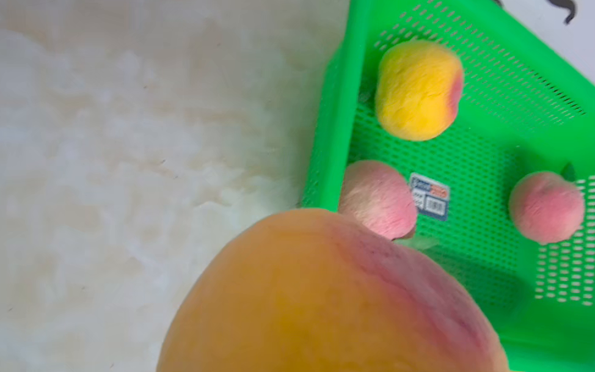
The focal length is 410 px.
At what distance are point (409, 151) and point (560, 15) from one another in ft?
0.934

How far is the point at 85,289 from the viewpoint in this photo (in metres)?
0.257

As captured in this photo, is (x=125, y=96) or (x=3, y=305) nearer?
(x=3, y=305)

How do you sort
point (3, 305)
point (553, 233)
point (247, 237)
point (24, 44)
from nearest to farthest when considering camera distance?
1. point (247, 237)
2. point (3, 305)
3. point (24, 44)
4. point (553, 233)

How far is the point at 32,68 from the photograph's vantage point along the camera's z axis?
260mm

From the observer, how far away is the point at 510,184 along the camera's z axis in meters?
0.452

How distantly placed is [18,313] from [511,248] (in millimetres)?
447

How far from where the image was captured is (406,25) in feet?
1.080

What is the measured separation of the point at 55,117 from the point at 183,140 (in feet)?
0.248

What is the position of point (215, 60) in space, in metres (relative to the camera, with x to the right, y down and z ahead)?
(-0.059, -0.087, 0.314)

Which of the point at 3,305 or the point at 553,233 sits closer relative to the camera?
the point at 3,305

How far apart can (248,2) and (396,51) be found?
12.1 cm

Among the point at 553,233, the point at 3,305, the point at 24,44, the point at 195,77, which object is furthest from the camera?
the point at 553,233

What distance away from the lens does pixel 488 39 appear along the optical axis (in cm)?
34.1

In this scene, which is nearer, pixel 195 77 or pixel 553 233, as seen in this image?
pixel 195 77

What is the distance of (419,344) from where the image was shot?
0.069 m

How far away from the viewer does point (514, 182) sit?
1.502 feet

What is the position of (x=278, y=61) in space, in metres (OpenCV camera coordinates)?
(-0.014, -0.093, 0.337)

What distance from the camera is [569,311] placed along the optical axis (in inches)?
16.37

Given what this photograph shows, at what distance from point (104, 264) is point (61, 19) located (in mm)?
145

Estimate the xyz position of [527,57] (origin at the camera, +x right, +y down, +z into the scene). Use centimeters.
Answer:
(20.4, -10.6, 35.4)

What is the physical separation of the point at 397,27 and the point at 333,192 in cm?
16.4

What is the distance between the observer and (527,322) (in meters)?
0.427
